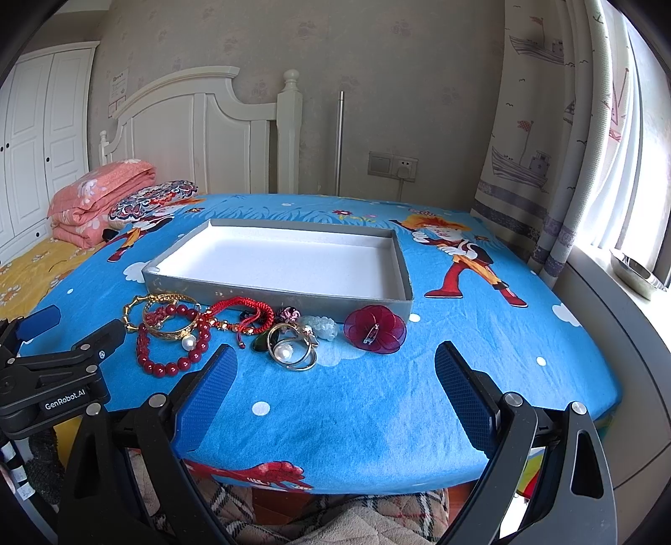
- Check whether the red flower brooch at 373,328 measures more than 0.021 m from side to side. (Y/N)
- Y.
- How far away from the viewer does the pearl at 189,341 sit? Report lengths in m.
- 0.186 m.
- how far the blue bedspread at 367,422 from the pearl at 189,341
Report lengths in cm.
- 15.3 cm.
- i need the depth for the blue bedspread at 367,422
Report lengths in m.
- 0.151 m.
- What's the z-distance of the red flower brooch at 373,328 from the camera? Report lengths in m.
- 0.193 m.
